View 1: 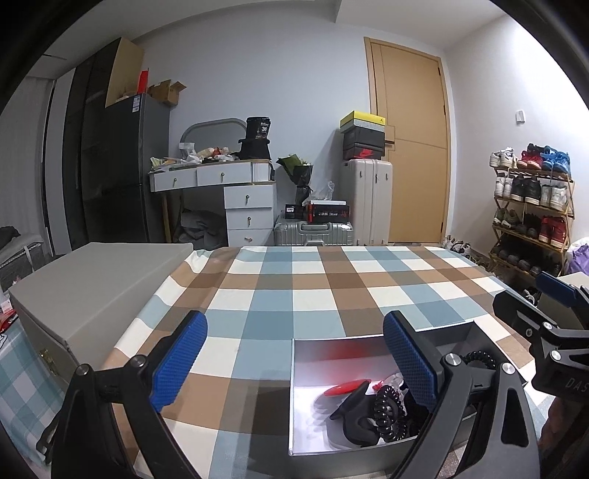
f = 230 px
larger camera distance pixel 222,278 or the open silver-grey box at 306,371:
pixel 222,278
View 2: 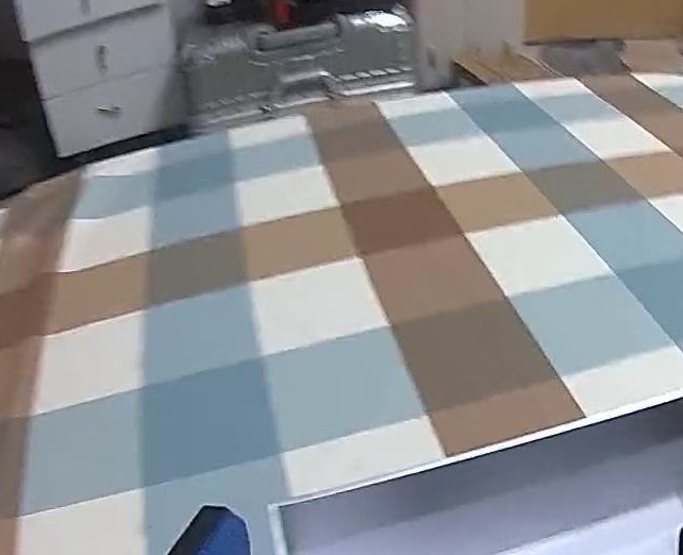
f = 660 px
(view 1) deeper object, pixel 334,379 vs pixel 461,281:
pixel 461,281
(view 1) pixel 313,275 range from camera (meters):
0.422
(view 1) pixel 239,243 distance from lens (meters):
1.577
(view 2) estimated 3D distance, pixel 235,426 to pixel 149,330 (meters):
0.092
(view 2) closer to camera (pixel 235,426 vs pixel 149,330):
pixel 235,426
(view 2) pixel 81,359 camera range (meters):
0.332
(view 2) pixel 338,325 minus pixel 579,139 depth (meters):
-0.140
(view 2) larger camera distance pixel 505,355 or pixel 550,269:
pixel 550,269
